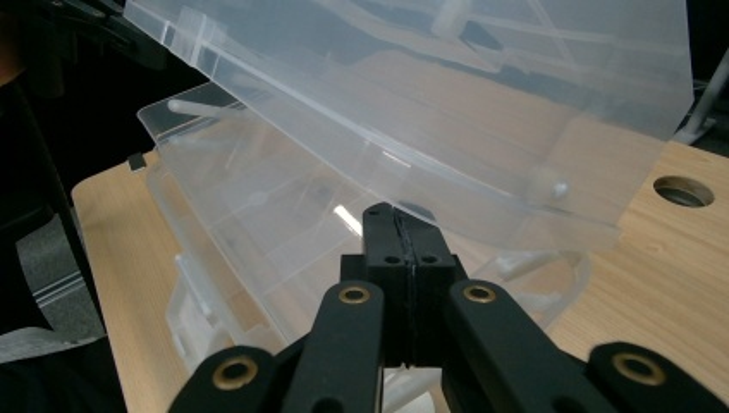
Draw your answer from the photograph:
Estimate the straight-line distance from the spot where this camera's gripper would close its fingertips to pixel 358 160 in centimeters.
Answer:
2.3

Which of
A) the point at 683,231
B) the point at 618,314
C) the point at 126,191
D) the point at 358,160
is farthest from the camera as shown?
the point at 126,191

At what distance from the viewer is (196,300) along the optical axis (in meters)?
0.224

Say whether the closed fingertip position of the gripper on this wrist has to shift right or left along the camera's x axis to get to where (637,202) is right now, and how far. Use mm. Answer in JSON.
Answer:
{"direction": "right", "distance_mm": 265}

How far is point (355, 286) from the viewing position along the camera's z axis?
7.2 centimetres

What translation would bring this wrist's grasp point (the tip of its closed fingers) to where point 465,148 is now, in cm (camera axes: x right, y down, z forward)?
(1.7, -2.1, -1.7)

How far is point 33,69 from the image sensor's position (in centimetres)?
30.1

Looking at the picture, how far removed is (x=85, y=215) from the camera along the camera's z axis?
46.9cm

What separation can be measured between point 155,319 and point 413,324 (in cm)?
33.8

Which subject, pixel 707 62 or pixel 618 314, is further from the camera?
pixel 707 62

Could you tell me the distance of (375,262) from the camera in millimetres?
79

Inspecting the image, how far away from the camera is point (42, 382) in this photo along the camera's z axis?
0.301 meters

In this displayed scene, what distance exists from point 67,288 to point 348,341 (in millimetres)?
1581

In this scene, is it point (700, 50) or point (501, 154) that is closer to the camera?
point (501, 154)

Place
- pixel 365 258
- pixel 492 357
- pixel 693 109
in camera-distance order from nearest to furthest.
1. pixel 492 357
2. pixel 365 258
3. pixel 693 109

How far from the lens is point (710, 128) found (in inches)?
57.34

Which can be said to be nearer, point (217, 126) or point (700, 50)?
point (217, 126)

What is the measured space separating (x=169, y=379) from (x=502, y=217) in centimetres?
30.7

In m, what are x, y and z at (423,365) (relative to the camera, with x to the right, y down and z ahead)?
(0.013, 0.034, 0.080)

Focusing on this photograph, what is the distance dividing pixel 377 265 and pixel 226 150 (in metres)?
0.303

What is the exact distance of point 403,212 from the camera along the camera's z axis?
0.110 meters

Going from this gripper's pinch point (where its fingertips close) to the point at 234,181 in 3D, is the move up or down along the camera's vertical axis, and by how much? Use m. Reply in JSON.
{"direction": "up", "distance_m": 0.029}

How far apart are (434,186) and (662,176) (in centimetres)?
42.5

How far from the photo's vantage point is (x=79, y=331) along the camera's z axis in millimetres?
1113

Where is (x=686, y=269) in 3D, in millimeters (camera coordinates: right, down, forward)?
(270, 53, 310)

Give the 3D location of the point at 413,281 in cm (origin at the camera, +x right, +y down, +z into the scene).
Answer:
(1.1, 1.6, 8.0)
